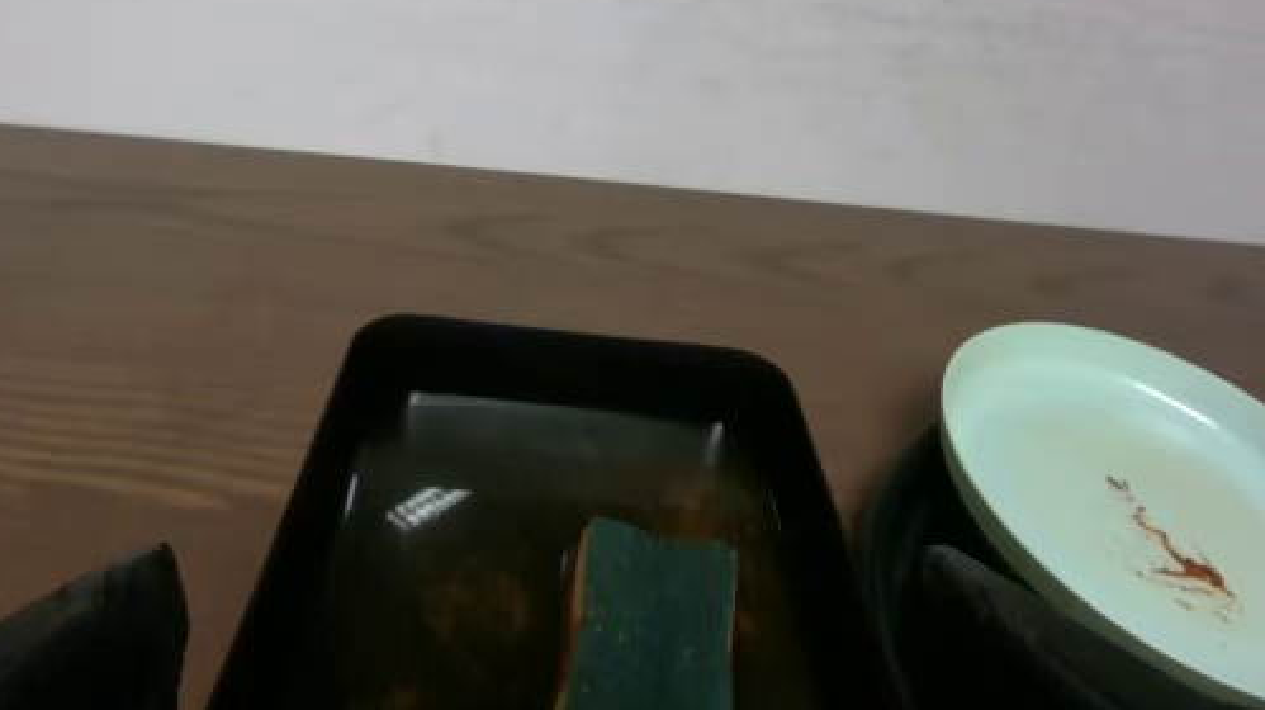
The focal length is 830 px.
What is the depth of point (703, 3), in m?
0.55
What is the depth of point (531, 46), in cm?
56.8
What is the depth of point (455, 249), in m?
0.51
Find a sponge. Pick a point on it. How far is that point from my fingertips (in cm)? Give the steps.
Where the fingertips would meet: pixel (536, 589), depth ~ 9.5 cm
Sponge: pixel (647, 701), depth ~ 22.7 cm
Ahead = object depth - fingertip depth = 22.7 - 9.5 = 13.2 cm
Right of the fingertips ~ 2.9 cm
Down from the fingertips ~ 7.8 cm
Straight-line distance = sqrt(ahead**2 + right**2 + down**2) = sqrt(13.2**2 + 2.9**2 + 7.8**2) = 15.6 cm
